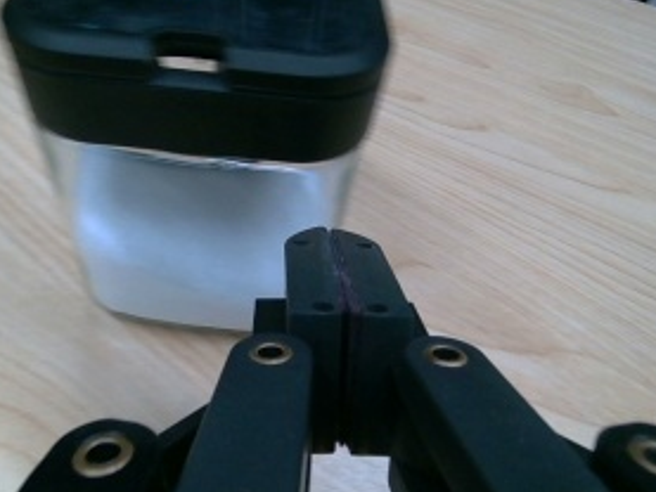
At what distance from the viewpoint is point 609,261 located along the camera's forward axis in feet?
0.638

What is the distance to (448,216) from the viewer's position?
0.198 meters

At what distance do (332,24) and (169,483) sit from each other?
0.267 feet

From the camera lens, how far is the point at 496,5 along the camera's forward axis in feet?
1.124

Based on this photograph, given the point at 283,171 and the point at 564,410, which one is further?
the point at 564,410

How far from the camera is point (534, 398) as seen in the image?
15.0 cm

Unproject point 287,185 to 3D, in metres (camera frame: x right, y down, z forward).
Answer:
(-0.009, -0.013, 0.110)

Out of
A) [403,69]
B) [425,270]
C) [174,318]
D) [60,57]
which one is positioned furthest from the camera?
[403,69]

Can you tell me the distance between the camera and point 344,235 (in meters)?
0.110

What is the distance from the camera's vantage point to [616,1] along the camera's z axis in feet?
1.232

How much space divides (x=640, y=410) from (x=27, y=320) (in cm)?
17.8

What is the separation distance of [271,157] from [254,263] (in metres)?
0.037

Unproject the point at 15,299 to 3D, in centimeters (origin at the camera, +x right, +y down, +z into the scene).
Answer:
(-9.2, 1.6, 14.4)

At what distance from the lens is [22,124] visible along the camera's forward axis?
0.648 ft

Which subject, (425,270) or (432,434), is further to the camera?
(425,270)

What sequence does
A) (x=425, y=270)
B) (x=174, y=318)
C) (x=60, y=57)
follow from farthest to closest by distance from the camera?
(x=425, y=270) > (x=174, y=318) > (x=60, y=57)

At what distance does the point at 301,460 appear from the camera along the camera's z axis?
0.181 ft

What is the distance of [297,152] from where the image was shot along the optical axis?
0.319ft

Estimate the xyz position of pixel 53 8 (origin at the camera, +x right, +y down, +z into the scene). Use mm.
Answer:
(-48, -41, 86)

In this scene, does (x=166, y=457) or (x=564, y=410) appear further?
(x=564, y=410)

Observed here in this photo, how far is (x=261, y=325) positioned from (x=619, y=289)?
5.81 inches

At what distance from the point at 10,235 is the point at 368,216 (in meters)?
0.122

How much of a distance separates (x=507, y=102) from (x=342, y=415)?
21.9 cm
